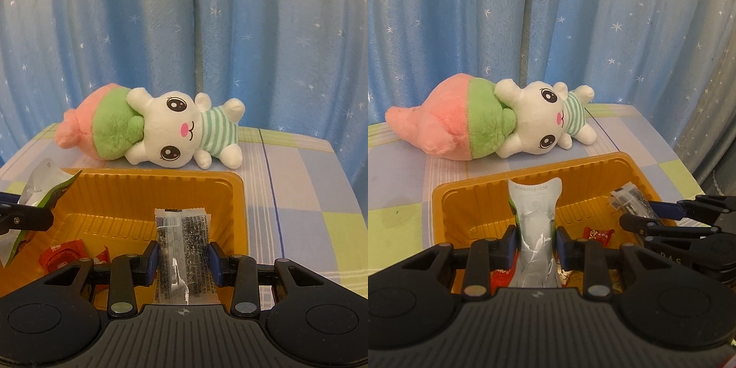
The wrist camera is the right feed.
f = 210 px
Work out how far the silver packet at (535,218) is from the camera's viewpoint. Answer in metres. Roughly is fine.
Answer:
0.15 metres
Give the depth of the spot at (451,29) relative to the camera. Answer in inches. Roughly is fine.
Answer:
15 inches
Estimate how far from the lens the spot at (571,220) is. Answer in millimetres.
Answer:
295 millimetres
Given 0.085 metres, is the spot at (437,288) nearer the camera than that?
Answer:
yes
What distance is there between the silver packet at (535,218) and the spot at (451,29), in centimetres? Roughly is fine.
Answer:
52 centimetres
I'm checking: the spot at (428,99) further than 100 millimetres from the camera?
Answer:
yes
